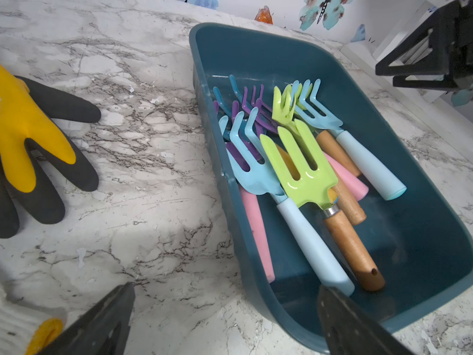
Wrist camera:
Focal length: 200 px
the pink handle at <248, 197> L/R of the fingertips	right
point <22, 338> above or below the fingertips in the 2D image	below
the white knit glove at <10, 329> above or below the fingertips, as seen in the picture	below
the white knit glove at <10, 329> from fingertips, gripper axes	5 in left, then 2 in down, then 0 in forward
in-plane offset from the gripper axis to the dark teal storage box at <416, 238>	9 in right, then 3 in down
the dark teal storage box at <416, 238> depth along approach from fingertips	5 in
